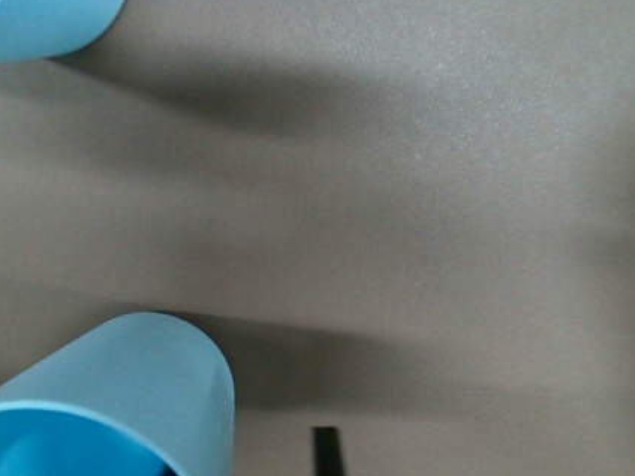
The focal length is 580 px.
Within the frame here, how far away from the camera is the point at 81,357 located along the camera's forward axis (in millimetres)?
145

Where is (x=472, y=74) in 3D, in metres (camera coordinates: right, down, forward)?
(0.047, -0.050, 0.179)

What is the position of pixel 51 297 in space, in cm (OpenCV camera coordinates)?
(-9.1, 2.0, 19.6)

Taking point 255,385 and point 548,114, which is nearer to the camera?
point 548,114

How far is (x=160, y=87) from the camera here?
0.593 ft

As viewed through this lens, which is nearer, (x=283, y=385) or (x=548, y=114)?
(x=548, y=114)

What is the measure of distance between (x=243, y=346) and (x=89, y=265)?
59 millimetres

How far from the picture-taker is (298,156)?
185 mm

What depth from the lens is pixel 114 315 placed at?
0.197m

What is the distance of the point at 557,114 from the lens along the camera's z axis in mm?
182

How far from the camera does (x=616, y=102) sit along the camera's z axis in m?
0.181

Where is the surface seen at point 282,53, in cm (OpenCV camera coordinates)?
(-1.1, -5.7, 17.8)

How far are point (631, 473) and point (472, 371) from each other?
7.1 centimetres

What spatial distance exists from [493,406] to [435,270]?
0.054 m

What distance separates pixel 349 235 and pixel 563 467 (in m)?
0.115

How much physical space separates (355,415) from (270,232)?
0.072m

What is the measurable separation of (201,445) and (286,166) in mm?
90

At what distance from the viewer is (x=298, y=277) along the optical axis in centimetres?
19.4

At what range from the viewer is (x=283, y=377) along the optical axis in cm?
20.2

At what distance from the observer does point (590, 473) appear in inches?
8.22
